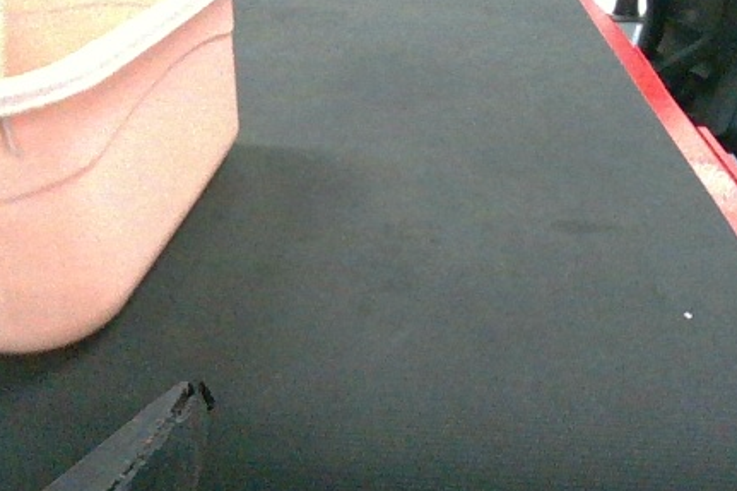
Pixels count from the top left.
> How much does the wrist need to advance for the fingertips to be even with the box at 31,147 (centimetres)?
Approx. 17.4 cm.
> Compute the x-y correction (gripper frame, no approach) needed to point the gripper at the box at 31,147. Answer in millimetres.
It's 164 mm to the left and 31 mm down in the gripper's frame.
